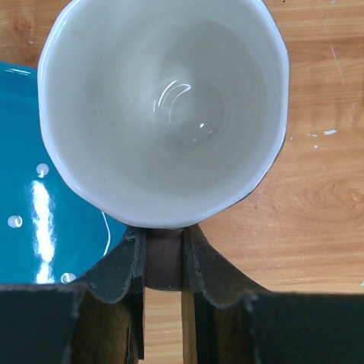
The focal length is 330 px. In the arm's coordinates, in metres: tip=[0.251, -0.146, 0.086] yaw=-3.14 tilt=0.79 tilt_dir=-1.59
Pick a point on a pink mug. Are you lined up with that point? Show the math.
Pink mug: pixel (161, 106)
Going straight down, the gripper lands at: (164, 200)
Error right in the image ≈ -0.004 m
Error up in the image ≈ 0.054 m
Image right, in the arm's axes = (cos(yaw), sin(yaw)) = (cos(-3.14), sin(-3.14)) = (-1.000, -0.002)
Image up, in the arm's axes = (-sin(yaw), cos(yaw)) = (0.002, -1.000)
Move = error right × image right + error up × image up = -0.004 × (-1.000, -0.002) + 0.054 × (0.002, -1.000) = (0.004, -0.054) m
Target = tip + move = (0.251, -0.146) + (0.004, -0.054) = (0.255, -0.200) m
Distance to move = √(0.004² + (-0.054)²) = 0.054 m
Lined up (within 0.02 m)? 0.054 ≥ 0.02, so no
